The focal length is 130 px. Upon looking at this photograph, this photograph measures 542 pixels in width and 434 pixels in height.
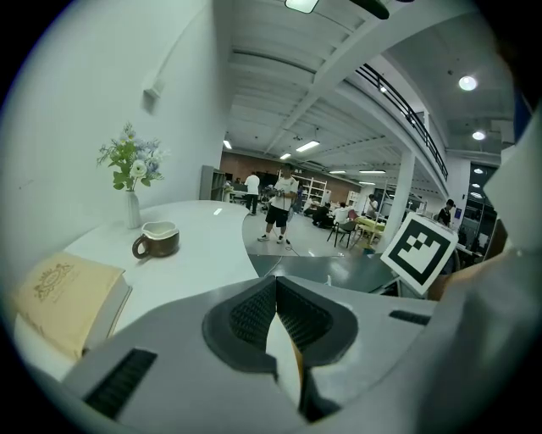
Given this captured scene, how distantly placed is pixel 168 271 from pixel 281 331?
0.829 feet

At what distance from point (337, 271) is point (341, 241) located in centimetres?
199.2

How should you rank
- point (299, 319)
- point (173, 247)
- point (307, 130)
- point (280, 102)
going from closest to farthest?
point (299, 319), point (173, 247), point (280, 102), point (307, 130)

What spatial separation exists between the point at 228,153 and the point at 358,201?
5338 mm

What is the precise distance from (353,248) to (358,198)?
8.122 feet

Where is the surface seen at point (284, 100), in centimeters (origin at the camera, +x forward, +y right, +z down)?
(194.0, 20.5, -217.5)

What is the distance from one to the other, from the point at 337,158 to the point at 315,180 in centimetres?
118.0

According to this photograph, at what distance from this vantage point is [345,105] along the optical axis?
153.1cm

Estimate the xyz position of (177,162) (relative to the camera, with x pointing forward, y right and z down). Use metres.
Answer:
(0.752, -0.684, -0.379)

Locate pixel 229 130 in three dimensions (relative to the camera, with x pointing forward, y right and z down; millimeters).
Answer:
(3589, -1428, -2731)

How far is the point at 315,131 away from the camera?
2890mm

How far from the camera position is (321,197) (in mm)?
4707

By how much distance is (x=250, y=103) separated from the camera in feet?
7.110

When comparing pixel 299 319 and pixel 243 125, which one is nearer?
pixel 299 319

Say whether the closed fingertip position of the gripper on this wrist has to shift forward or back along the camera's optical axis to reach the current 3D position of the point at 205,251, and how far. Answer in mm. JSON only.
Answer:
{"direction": "forward", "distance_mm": 219}

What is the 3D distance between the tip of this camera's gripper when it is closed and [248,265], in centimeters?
23.2

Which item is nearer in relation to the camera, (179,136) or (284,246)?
(179,136)

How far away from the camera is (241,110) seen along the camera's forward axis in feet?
7.999

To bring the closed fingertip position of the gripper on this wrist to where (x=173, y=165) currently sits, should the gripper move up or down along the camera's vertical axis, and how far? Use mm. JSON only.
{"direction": "up", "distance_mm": 389}

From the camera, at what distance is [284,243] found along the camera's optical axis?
2.595m

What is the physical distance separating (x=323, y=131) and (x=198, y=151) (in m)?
3.062

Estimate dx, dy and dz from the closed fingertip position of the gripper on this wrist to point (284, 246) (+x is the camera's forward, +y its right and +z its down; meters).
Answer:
(2.400, 0.226, 0.565)

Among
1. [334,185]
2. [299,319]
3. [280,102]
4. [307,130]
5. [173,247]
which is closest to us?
[299,319]

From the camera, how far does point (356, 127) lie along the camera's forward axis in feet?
7.199

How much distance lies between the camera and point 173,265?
0.787 feet

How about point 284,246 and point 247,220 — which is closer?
point 284,246

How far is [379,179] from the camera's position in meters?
3.905
